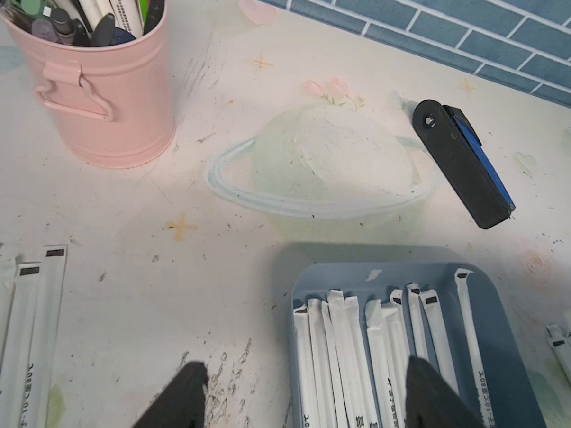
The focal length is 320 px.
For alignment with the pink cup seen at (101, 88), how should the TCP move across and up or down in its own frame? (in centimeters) 12.9 cm left, then 4.6 cm up
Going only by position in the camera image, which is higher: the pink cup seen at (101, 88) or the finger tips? the pink cup seen at (101, 88)
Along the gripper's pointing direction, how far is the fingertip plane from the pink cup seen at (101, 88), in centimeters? 14.5 cm
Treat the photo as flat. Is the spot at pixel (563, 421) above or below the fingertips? below
